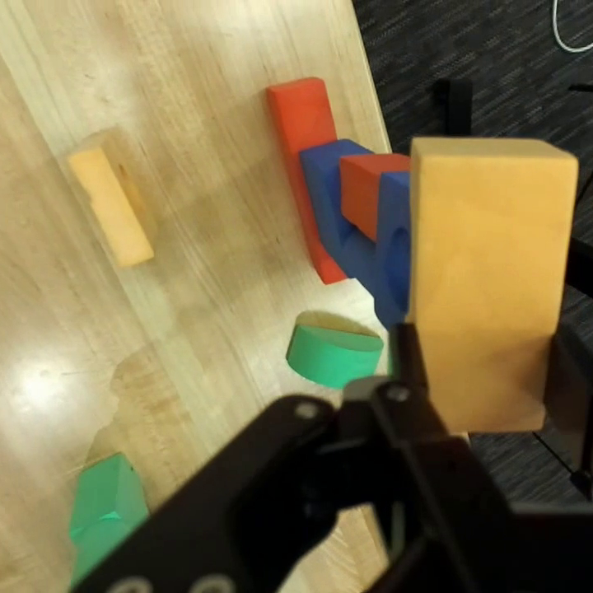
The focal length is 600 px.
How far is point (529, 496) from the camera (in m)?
2.137
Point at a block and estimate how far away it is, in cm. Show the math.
Pixel: (493, 273)
Edges: (485, 432), (495, 139)
Span in the image = sqrt((495 - 485)^2 + (432 - 139)^2) = 293 px
Real span: about 8.5 cm
Distance from the camera = focal length * real span / span in the image = 600 * 8.5 / 293 = 17.4 cm
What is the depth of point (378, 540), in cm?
63.9
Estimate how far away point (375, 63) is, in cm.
143.4
